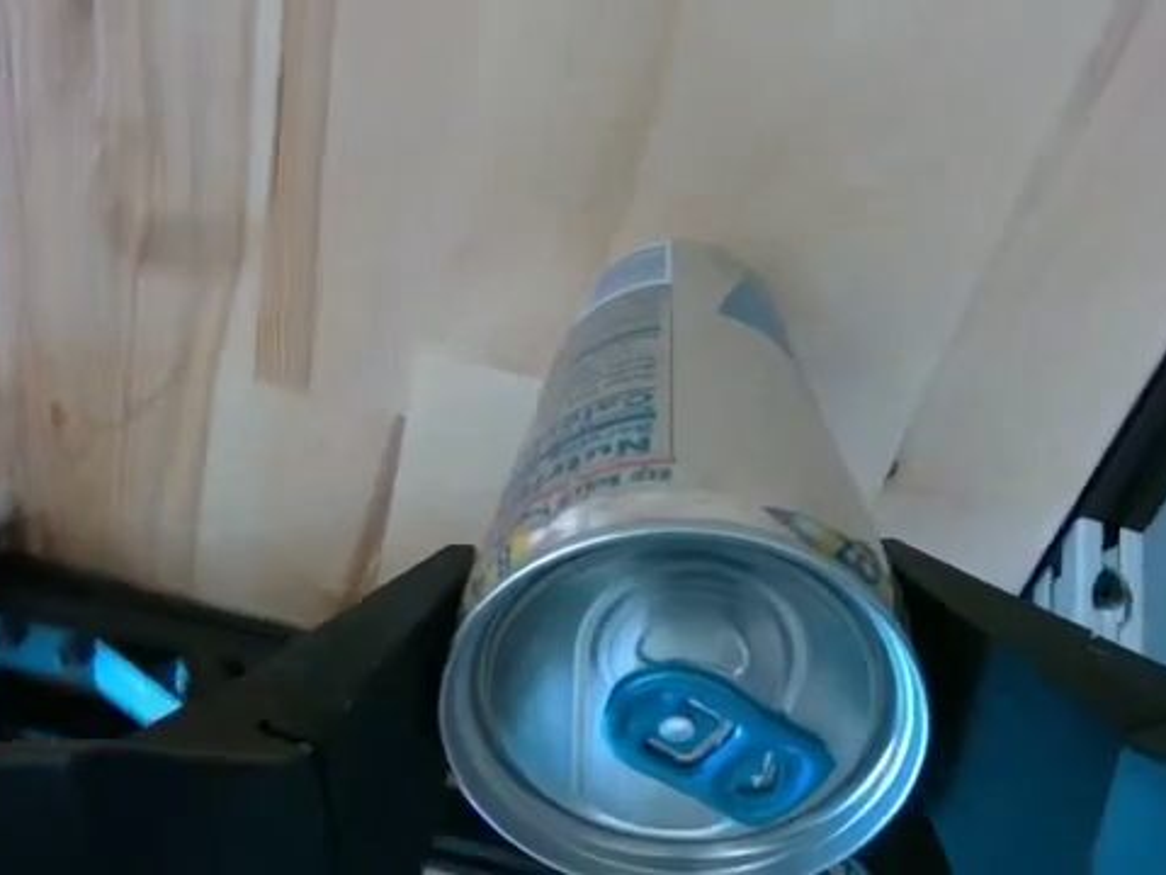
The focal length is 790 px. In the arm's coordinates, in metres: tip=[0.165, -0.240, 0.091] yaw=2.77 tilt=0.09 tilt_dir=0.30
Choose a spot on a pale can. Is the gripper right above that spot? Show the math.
Pale can: at (674, 608)
Going straight down, the gripper lands at: (673, 581)
Gap right in the picture ≈ 0.000 m
Gap up in the picture ≈ 0.014 m, after correcting for the viewing angle (in raw pixels, the point is below the landing spot)
Picture right, in the arm's axes = (cos(yaw), sin(yaw)) = (cos(2.77), sin(2.77)) = (-0.932, 0.363)
Picture up, in the arm's axes = (-sin(yaw), cos(yaw)) = (-0.363, -0.932)
Move = gap right × picture right + gap up × picture up = 0.000 × (-0.932, 0.363) + 0.014 × (-0.363, -0.932) = (-0.005, -0.013) m
Target = tip + move = (0.165, -0.240) + (-0.005, -0.013) = (0.160, -0.253) m
Distance to move = √((-0.005)² + (-0.013)²) = 0.014 m
Lined up (within 0.02 m)? 0.014 < 0.02, so yes
